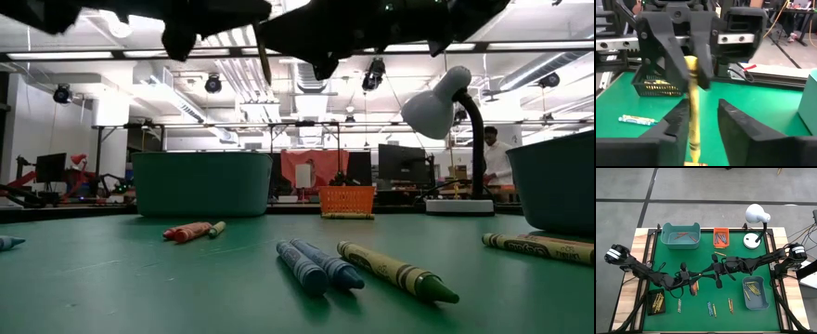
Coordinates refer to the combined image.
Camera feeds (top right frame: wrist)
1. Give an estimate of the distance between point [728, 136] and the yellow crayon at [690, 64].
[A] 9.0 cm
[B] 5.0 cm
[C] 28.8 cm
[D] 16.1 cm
B
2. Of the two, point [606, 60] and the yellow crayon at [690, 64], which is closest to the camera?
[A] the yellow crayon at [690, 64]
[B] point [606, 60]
A
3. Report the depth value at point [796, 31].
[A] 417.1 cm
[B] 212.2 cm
A
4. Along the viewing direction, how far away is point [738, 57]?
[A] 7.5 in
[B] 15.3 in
A
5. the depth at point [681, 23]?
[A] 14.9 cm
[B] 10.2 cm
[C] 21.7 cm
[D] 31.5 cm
A
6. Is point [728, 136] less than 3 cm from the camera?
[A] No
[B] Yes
A
